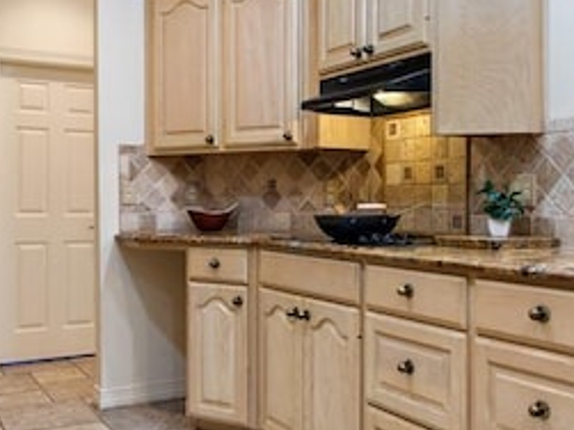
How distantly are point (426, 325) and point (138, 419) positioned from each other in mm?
1919

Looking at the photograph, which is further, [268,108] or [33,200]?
[33,200]

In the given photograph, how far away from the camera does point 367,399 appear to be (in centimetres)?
233

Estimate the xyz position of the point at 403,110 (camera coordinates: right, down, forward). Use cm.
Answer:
(51, -45, 306)

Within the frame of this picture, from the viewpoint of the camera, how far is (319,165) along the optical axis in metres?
3.61

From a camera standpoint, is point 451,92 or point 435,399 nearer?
point 435,399

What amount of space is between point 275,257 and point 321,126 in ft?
2.46

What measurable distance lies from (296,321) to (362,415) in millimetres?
489

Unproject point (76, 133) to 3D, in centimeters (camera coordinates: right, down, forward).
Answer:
(-143, -55, 474)

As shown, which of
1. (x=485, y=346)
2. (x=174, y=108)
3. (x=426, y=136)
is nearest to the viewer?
(x=485, y=346)

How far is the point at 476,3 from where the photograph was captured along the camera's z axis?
2.46 meters

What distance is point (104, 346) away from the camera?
368 cm

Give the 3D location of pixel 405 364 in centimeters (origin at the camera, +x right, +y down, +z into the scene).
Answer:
(36, 45, 214)

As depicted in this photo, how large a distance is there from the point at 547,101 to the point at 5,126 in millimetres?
3403

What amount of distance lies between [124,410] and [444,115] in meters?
2.24

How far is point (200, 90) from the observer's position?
3.55 metres

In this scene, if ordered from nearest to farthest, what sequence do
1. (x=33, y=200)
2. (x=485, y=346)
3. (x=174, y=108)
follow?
(x=485, y=346), (x=174, y=108), (x=33, y=200)

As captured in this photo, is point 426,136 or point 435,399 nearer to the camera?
point 435,399

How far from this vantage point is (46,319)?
4655mm

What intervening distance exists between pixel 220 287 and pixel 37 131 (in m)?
2.21

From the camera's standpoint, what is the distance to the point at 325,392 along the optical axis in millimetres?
2534

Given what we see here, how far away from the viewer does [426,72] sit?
8.39ft

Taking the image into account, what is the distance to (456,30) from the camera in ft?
8.15
